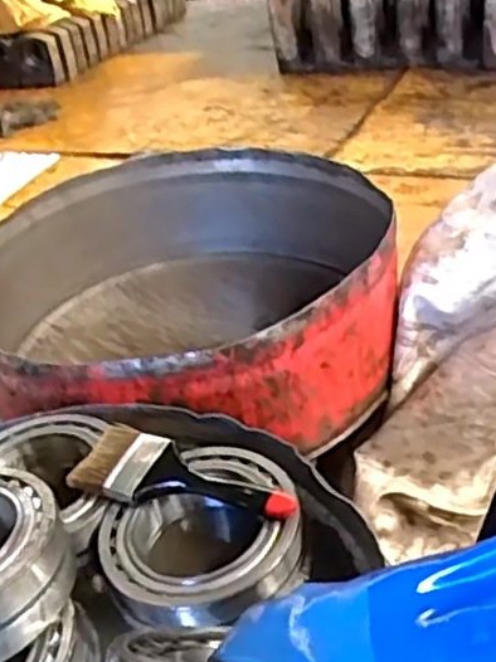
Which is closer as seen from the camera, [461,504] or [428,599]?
[428,599]

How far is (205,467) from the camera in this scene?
0.700m

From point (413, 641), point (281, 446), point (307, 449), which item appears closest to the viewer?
point (413, 641)

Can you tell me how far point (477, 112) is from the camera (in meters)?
2.389

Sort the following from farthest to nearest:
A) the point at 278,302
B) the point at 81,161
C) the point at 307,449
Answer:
1. the point at 81,161
2. the point at 278,302
3. the point at 307,449

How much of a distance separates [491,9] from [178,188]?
1.794m

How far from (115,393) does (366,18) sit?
2.115m

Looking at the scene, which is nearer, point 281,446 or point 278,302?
point 281,446

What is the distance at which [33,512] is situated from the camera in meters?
0.606

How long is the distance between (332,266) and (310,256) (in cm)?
4.8

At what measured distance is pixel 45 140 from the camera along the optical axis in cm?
250.3

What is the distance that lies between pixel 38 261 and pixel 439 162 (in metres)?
1.191

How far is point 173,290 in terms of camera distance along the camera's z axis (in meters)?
1.304

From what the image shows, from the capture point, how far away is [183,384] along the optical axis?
84.2cm

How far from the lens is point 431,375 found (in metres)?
0.987

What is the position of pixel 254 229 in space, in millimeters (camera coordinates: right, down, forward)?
(12, -167, 1349)

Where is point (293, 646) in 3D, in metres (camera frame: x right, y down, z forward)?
(0.021, 0.147, 0.373)

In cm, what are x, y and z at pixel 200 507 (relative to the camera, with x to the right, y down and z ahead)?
(-4.1, 15.5, 70.8)

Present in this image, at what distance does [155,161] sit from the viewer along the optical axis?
1260 millimetres

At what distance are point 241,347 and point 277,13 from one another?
208.4cm

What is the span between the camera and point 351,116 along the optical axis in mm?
2387

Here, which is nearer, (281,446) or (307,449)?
(281,446)

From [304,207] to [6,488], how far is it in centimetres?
75.3
